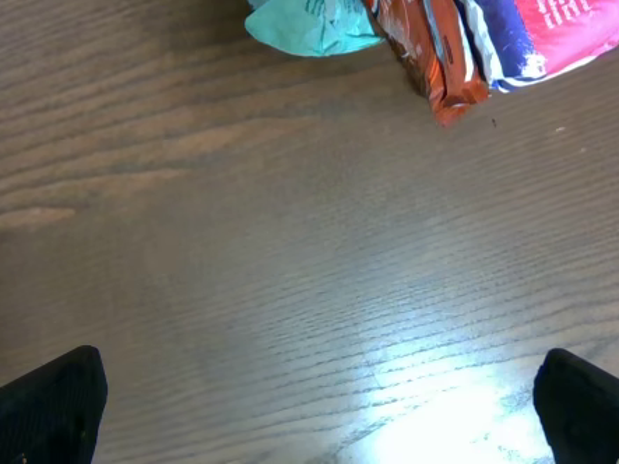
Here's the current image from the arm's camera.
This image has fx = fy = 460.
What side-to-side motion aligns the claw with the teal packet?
Roughly 0.4 cm left for the teal packet.
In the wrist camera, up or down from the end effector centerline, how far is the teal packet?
Jog 6.0 cm up.
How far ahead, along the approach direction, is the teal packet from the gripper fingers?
Still 16.9 cm.
